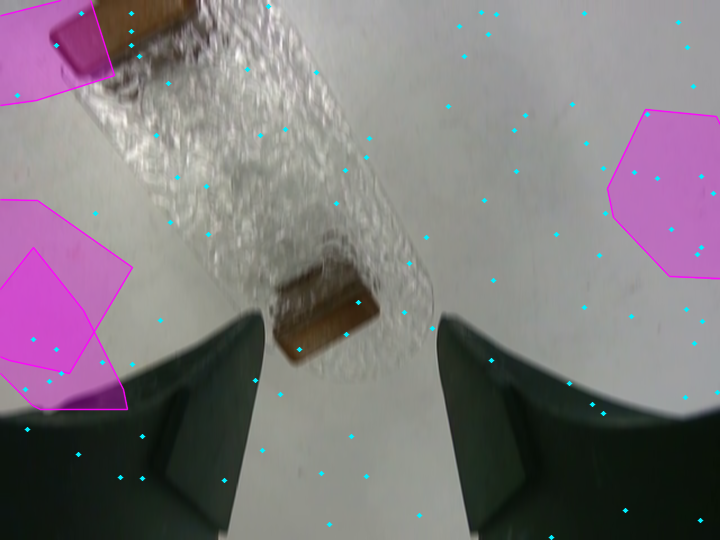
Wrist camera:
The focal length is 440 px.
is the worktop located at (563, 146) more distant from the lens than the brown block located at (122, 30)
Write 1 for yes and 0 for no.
1
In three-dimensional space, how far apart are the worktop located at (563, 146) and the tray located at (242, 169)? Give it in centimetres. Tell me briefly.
Straight line: 22.9 centimeters.
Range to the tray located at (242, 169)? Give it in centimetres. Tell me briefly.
Maybe 28.7 centimeters.
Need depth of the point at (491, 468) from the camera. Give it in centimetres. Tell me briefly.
It's roughly 9.4 centimeters from the lens.
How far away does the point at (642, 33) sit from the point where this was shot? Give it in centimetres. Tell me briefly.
30.4 centimeters.
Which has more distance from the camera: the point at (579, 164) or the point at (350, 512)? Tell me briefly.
I think the point at (350, 512).
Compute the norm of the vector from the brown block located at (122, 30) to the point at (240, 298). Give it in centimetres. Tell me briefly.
The distance is about 18.1 centimeters.
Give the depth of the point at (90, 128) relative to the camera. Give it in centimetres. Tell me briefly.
Approximately 26.4 centimeters.
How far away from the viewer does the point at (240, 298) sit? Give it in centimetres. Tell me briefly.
It's roughly 31.7 centimeters from the lens.
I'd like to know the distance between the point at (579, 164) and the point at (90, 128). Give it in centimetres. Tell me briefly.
That's roughly 33.4 centimeters.
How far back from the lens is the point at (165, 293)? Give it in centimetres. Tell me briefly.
About 30.5 centimeters.
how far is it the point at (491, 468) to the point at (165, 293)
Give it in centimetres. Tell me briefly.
They're about 26.7 centimeters apart.
